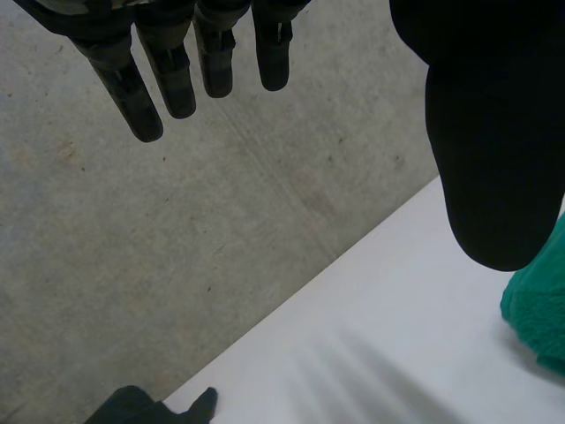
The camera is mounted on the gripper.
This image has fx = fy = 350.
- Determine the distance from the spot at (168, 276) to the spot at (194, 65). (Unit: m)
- About 0.35 m
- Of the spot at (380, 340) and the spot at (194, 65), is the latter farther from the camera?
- Yes
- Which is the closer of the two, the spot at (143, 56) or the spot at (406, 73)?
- The spot at (143, 56)
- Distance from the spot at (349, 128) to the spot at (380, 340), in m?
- About 0.41 m
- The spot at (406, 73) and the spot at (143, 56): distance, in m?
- About 0.48 m
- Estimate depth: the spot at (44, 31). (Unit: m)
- About 0.53 m
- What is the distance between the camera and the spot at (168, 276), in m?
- About 0.57 m
